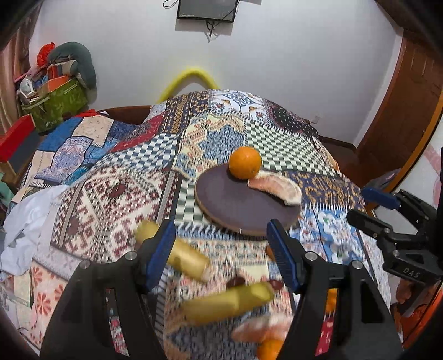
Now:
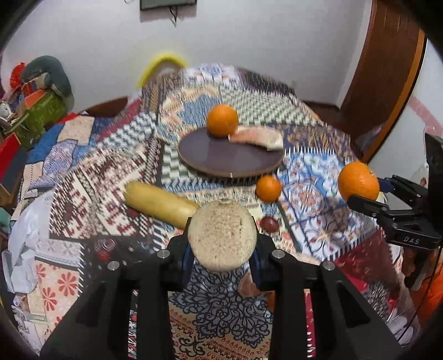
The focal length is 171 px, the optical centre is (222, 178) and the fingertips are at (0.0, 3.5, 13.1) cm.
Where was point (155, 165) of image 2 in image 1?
[169, 202]
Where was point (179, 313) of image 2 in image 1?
[175, 349]
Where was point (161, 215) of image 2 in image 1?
[171, 262]
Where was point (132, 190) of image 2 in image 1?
[143, 228]
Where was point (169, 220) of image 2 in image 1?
[178, 267]
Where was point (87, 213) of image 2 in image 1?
[93, 234]
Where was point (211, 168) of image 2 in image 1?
[225, 218]
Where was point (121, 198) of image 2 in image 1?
[130, 232]
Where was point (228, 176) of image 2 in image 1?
[242, 232]
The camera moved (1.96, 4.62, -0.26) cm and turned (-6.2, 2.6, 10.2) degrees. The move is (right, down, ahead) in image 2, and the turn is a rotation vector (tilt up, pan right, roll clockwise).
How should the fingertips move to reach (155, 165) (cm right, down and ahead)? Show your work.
In image 1: (169, 202)
Lens distortion: too large to triangulate
Depth by eye ≈ 26.0 cm
Right of the camera ≈ -10.8 cm
Down from the camera ≈ -2.1 cm
From the fingertips = (right, down, depth) − fingertips = (-10.8, -2.1, 26.0) − (0.0, 3.5, 13.1) = (-10.8, -5.6, 12.9) cm
Would the fingertips close on that exact spot? no
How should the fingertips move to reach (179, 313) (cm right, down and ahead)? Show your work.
In image 1: (175, 349)
Lens distortion: too large to triangulate
Depth by eye ≈ 12.6 cm
Right of the camera ≈ -4.2 cm
Down from the camera ≈ 13.3 cm
From the fingertips = (right, down, depth) − fingertips = (-4.2, 13.3, 12.6) − (0.0, 3.5, 13.1) = (-4.2, 9.8, -0.5) cm
Would the fingertips close on that exact spot? no
